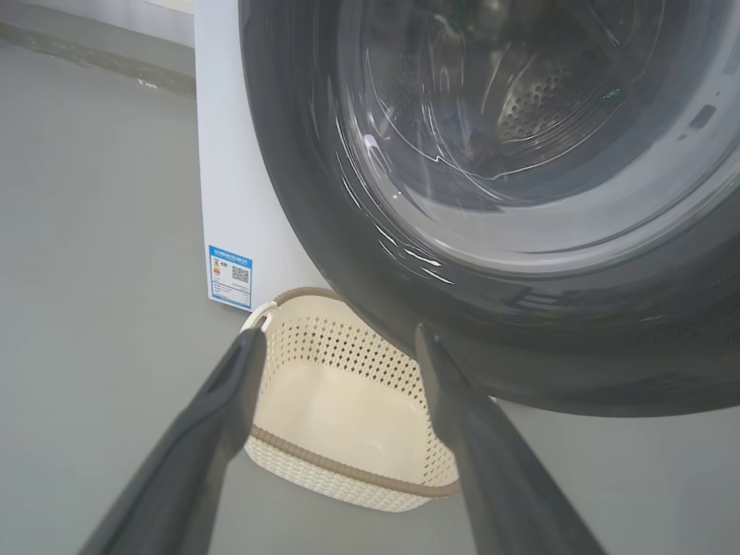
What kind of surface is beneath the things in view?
A smooth grey floor.

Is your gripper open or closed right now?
Your gripper is open, with a gap between its two fingers.

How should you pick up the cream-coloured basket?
Grip it gently by the rim or handle.

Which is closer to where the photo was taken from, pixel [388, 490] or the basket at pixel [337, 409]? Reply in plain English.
Looking at pixel [388, 490] and the basket at pixel [337, 409], the camera sits closer to pixel [388, 490].

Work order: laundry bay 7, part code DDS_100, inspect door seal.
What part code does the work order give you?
The work order gives the part code DDS_100.

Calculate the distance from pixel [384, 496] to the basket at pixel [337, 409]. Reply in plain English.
Measured in 3D, the distance from pixel [384, 496] to the basket at pixel [337, 409] is 17.4 centimetres.

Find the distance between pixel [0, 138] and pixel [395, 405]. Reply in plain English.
Pixel [0, 138] and pixel [395, 405] are 95.3 centimetres apart.

